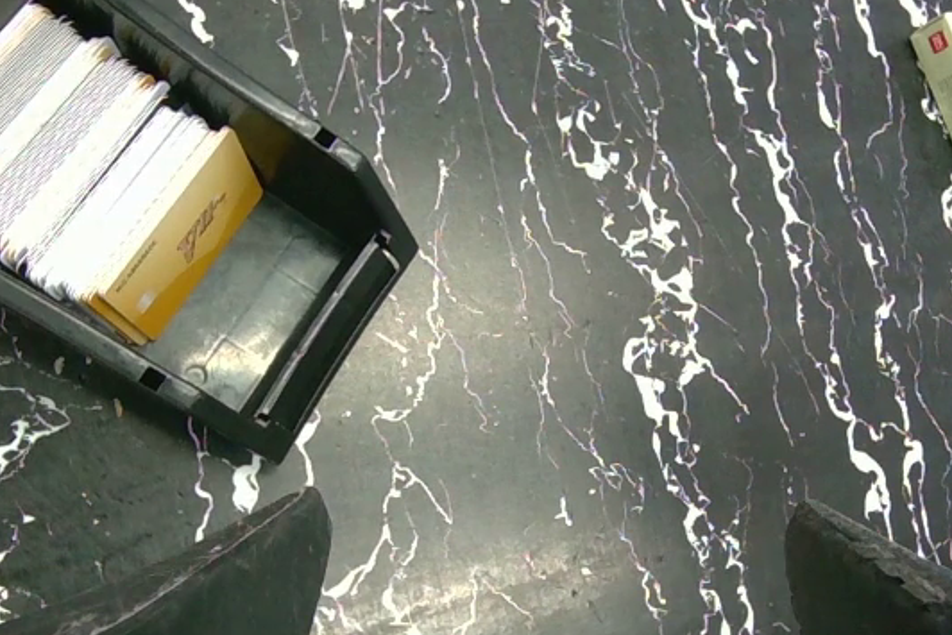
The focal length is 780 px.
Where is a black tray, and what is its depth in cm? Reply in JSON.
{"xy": [246, 355], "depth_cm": 35.6}
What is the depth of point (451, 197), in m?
0.403
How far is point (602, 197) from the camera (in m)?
0.440
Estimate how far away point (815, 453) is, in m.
0.491
